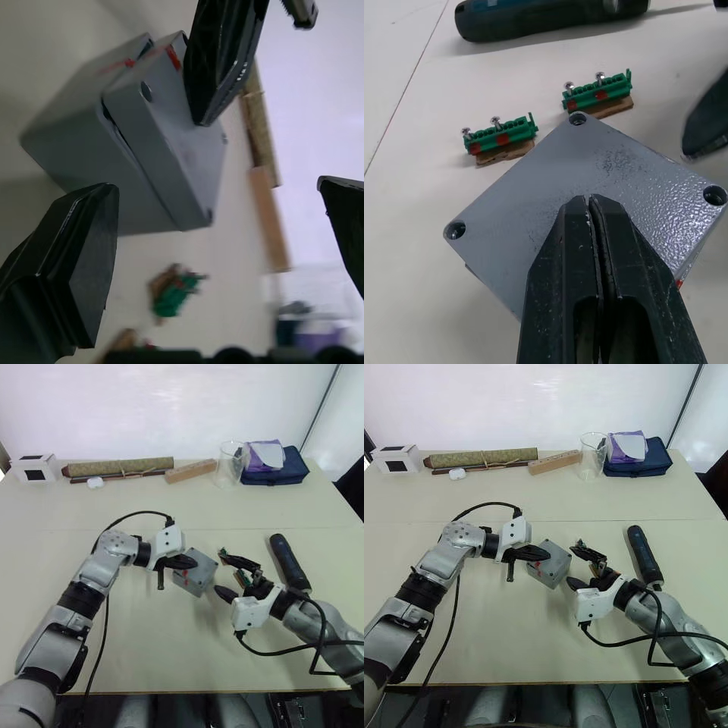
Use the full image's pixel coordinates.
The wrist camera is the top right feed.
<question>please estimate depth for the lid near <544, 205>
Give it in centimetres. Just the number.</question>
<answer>11.2</answer>
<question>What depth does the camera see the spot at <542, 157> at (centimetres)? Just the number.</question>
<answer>12.4</answer>
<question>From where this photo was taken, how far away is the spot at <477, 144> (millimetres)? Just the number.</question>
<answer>198</answer>
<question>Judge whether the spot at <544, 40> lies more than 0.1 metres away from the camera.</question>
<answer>yep</answer>
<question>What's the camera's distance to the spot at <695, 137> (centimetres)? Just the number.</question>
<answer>13.3</answer>
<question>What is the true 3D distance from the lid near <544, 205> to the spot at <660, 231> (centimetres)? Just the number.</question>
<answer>4.2</answer>
